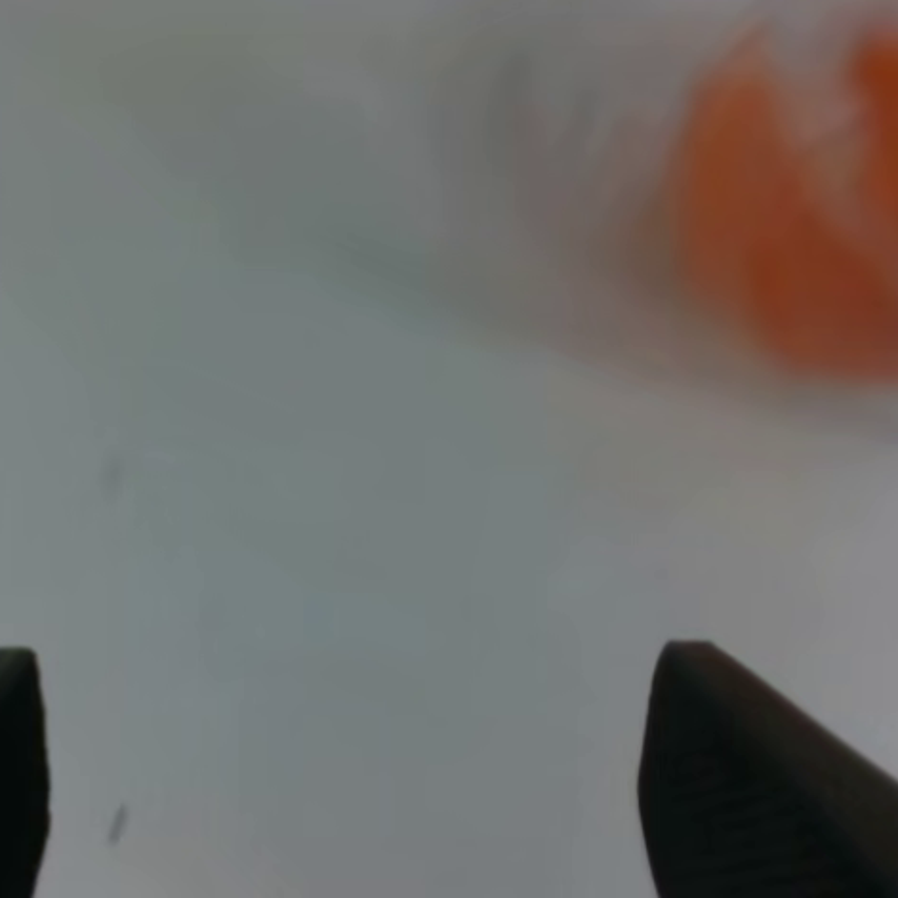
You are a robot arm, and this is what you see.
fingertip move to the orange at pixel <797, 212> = Right by 7 centimetres; up by 4 centimetres; forward by 7 centimetres.
